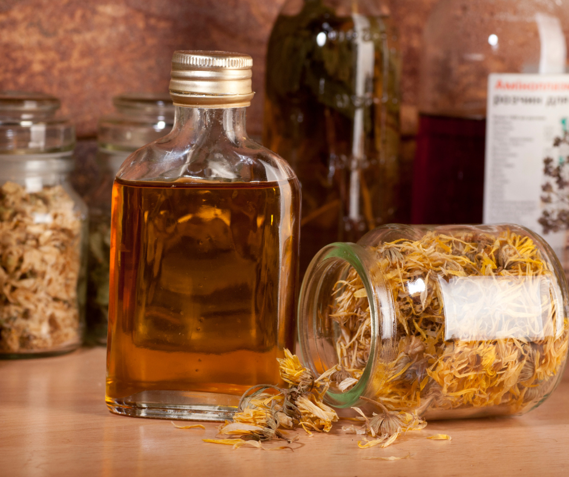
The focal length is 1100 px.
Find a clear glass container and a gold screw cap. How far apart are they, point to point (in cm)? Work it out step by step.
Clear glass container: at (200, 254), depth ≈ 38.5 cm
Gold screw cap: at (210, 79), depth ≈ 37.7 cm
Offset across the image ≈ 6.0 cm
Depth offset = 38.5 - 37.7 = 0.8 cm
Distance = sqrt(offset across the image^2 + depth offset^2) = sqrt(6.0^2 + 0.8^2) = 6.1 cm
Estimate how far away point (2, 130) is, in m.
0.448
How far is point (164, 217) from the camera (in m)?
0.385
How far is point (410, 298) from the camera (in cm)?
37.8
